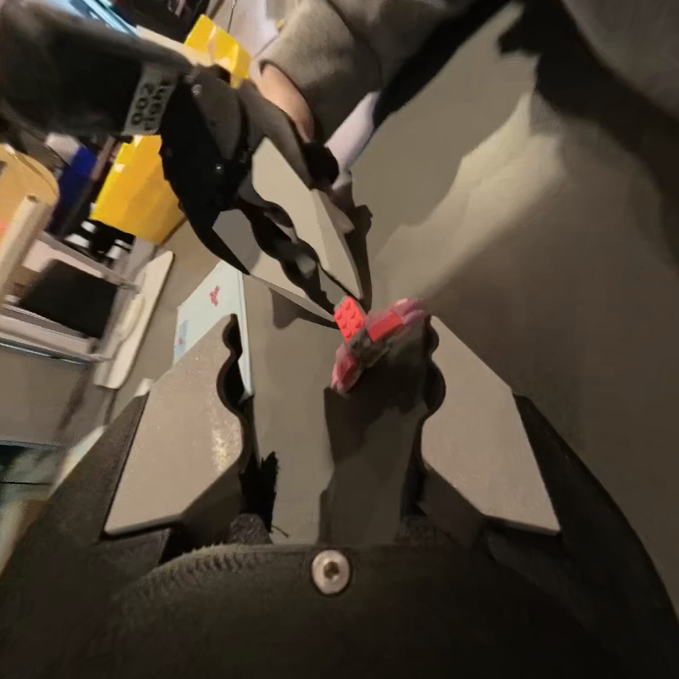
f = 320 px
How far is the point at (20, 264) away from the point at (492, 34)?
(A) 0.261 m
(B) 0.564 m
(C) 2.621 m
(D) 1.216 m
B
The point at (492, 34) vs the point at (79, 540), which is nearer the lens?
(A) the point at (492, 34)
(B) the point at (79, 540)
B
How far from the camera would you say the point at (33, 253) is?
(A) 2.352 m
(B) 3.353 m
B
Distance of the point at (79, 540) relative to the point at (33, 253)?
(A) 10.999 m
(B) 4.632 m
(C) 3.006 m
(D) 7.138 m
B
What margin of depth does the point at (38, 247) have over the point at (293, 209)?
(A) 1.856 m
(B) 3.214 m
B
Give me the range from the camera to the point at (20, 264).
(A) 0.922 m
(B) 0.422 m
B
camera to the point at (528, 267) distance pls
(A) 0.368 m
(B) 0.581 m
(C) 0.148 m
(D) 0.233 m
C
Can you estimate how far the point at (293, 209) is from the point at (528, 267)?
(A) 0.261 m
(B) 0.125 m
B
